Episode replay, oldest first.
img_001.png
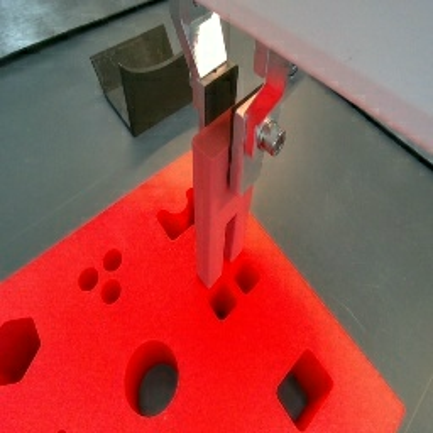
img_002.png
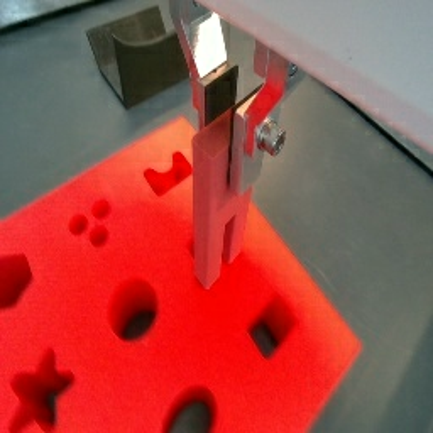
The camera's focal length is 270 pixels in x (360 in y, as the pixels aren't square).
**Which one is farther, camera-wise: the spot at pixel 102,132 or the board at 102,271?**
In terms of distance to the camera, between the spot at pixel 102,132 and the board at 102,271 the larger belongs to the spot at pixel 102,132.

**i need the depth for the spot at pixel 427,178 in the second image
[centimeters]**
The z-distance from the camera to the spot at pixel 427,178 in the second image is 34.6 cm.

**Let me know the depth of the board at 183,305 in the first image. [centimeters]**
Measured from the camera, the board at 183,305 in the first image is 19.7 cm away.

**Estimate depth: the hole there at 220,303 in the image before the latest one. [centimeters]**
From where the picture was taken, the hole there at 220,303 in the image before the latest one is about 21.5 cm away.

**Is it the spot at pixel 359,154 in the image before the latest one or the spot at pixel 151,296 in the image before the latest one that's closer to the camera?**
Measured from the camera, the closer of the spot at pixel 359,154 in the image before the latest one and the spot at pixel 151,296 in the image before the latest one is the spot at pixel 151,296 in the image before the latest one.

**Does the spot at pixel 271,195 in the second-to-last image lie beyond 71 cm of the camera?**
no

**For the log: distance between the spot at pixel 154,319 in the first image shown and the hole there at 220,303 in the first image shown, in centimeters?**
The spot at pixel 154,319 in the first image shown and the hole there at 220,303 in the first image shown are 5.4 cm apart.

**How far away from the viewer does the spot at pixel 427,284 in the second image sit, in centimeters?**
The depth of the spot at pixel 427,284 in the second image is 27.6 cm.

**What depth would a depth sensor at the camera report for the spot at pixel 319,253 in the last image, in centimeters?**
The range from the camera to the spot at pixel 319,253 in the last image is 28.4 cm.

